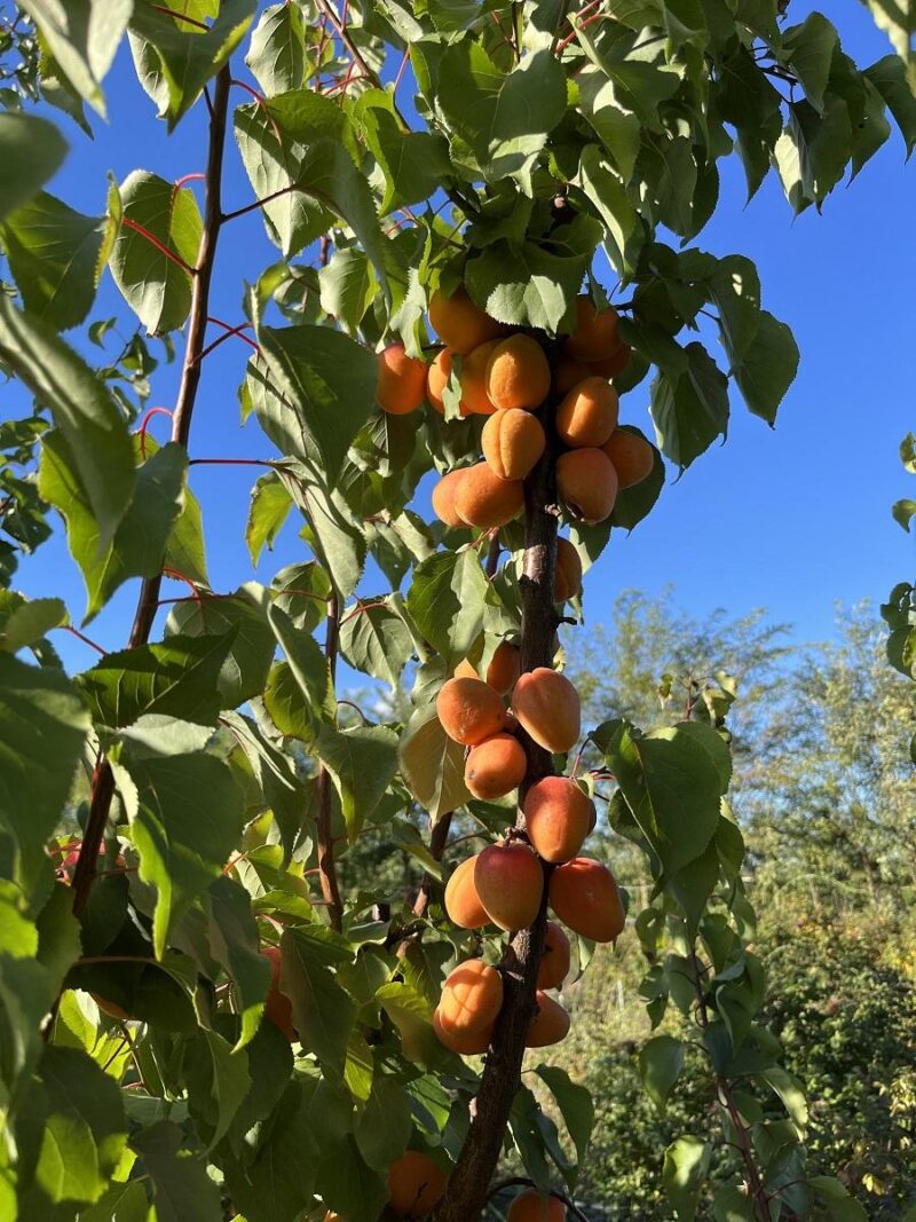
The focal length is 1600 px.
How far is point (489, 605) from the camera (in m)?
0.97
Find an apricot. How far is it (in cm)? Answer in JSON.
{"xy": [276, 998], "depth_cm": 87.5}
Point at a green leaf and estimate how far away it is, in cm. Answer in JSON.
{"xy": [180, 827], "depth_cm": 64.7}
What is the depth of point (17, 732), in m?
0.57
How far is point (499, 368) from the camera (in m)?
0.95
